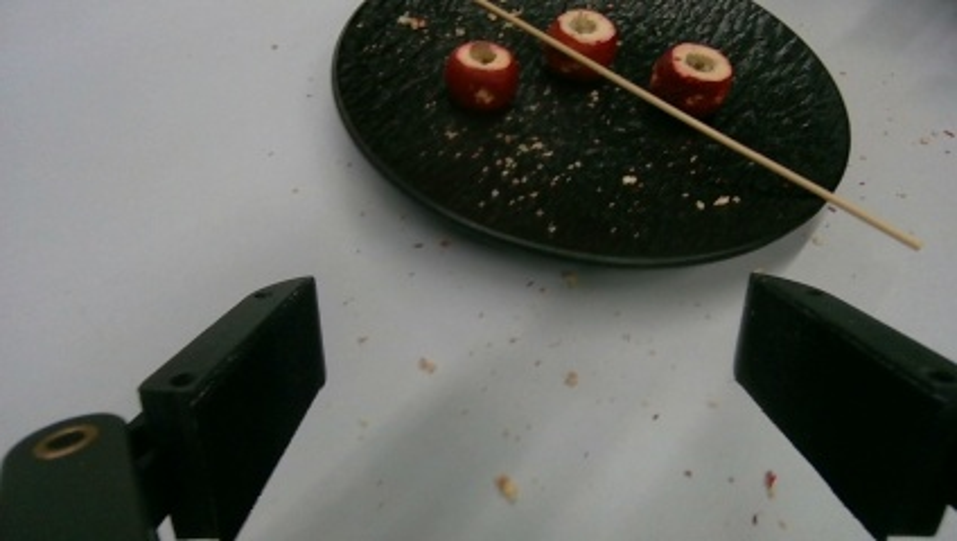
[request] would the fruit be more than 4.7 cm across
Answer yes or no.
[reply] No
[request] How long would a straight line from the fruit seen at (481, 75) to the skewer seen at (791, 174) be? Answer in a sentence.
[reply] From the fruit to the skewer it is 11.8 cm.
[request] Which is closer: the plate, the fruit? Answer in a sentence.
[reply] Between the plate and the fruit, the lens is nearest to the plate.
